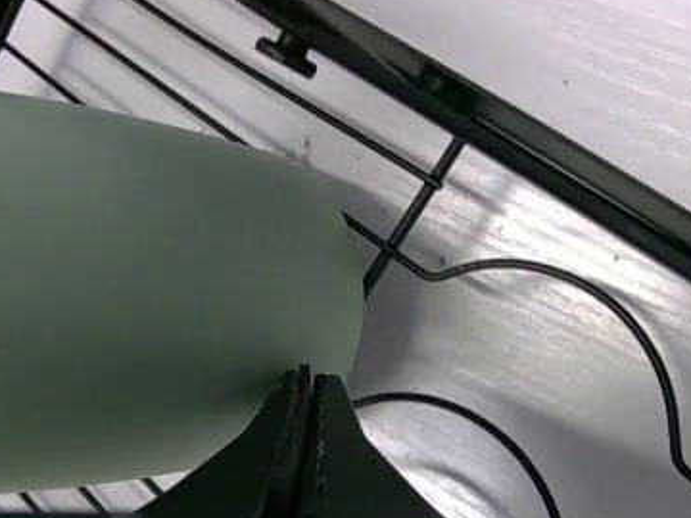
### Of pixel [492, 66] and pixel [102, 469], which has the smaller depth?
Pixel [102, 469] is nearer the lens.

### Of pixel [265, 342] and pixel [323, 213], which has the smaller depth?
Pixel [265, 342] is nearer the lens.

### Of pixel [334, 68] and pixel [50, 35], which has the smaller depth?
Pixel [334, 68] is nearer the lens.

### Range to pixel [281, 300]?
Close to 142 millimetres.

### Between pixel [334, 68] and pixel [492, 66], how far is it?
About 44 millimetres apart.

### Using depth, how far is pixel [50, 35] from pixel [323, 213]?
About 150 millimetres.

